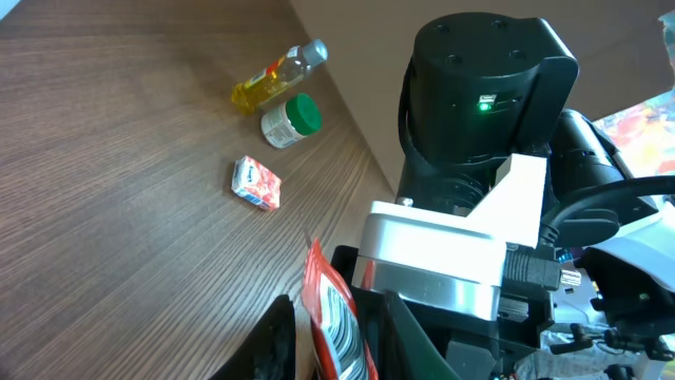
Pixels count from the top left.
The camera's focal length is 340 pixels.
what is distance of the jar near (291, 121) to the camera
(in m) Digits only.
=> 0.542
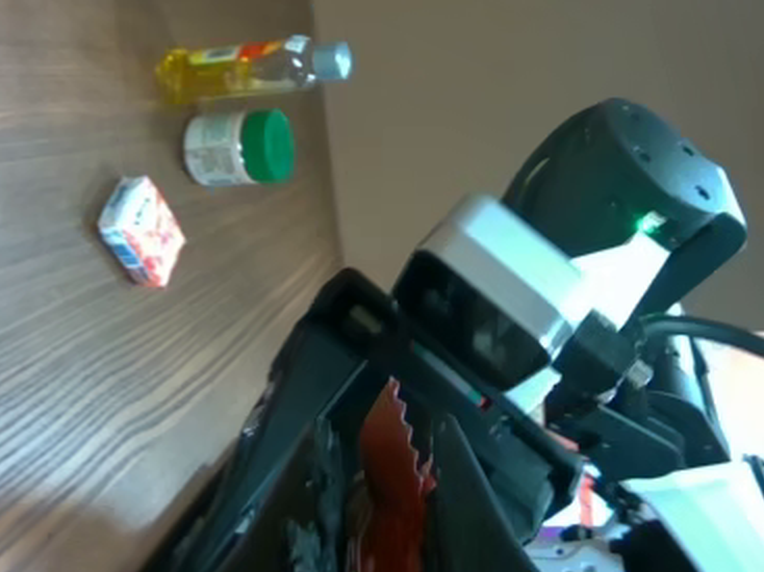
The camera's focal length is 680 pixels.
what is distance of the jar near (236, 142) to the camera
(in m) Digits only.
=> 0.593
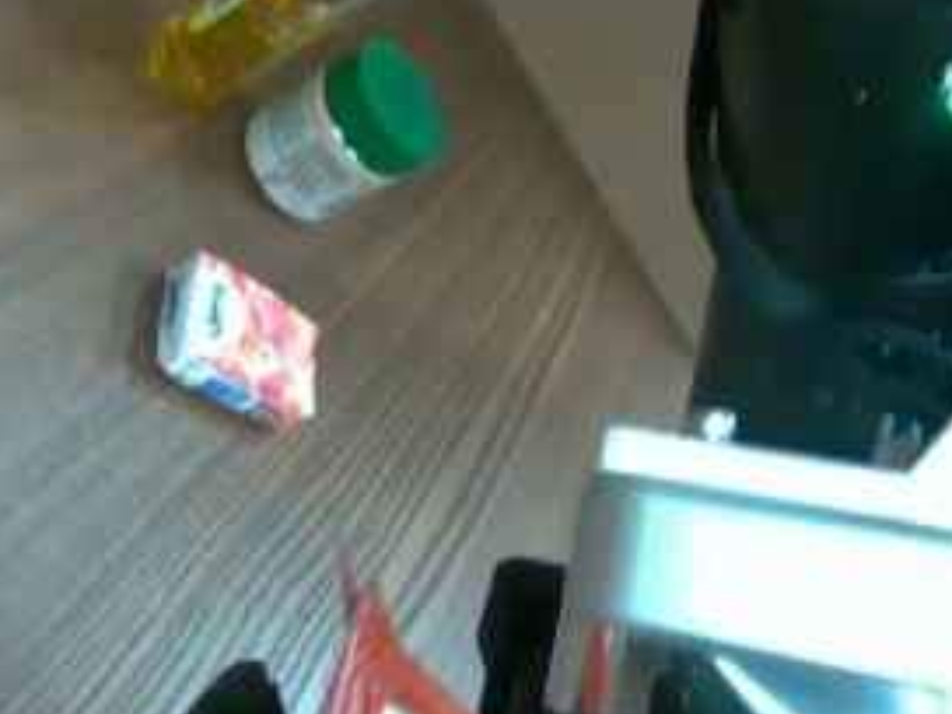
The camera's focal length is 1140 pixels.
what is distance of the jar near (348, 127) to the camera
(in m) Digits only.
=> 0.550
